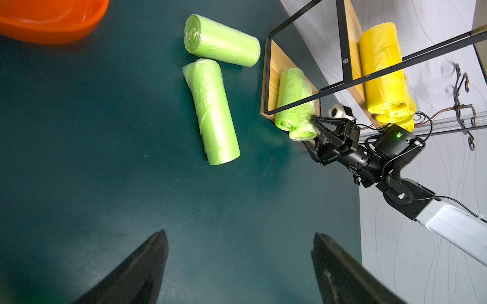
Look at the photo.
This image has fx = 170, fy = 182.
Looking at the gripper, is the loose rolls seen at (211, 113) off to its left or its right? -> With the gripper as reference, the loose rolls seen at (211, 113) sits to the left.
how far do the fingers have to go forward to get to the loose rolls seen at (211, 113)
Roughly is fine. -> The axial distance from the jaws to the loose rolls seen at (211, 113) is 17 cm.
